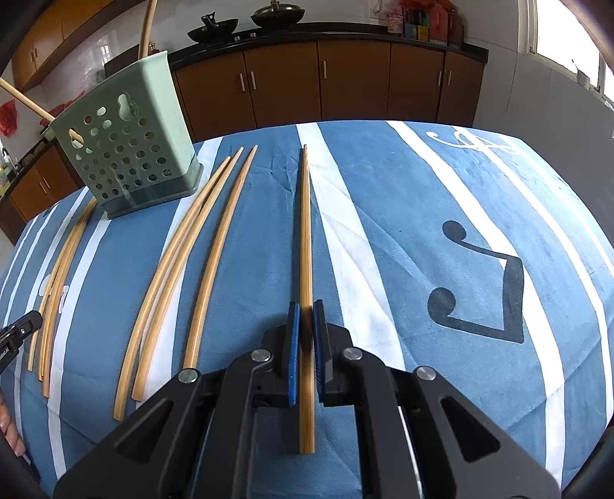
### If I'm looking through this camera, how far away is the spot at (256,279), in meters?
The camera is 0.149 meters from the spot at (256,279).

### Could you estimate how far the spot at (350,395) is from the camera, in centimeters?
It's about 6.2 centimeters away.

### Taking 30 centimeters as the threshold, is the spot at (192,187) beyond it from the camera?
No.

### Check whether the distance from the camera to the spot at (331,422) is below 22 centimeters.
Yes.

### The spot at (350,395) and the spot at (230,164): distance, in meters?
Straight line: 0.238 meters.

